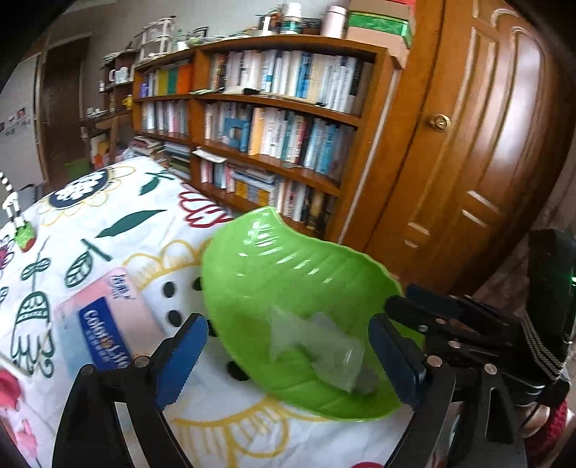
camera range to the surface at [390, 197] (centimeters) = 83.5
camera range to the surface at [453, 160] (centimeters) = 60.9
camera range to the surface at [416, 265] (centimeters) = 92.6
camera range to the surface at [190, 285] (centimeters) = 21.2
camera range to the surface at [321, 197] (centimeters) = 85.0
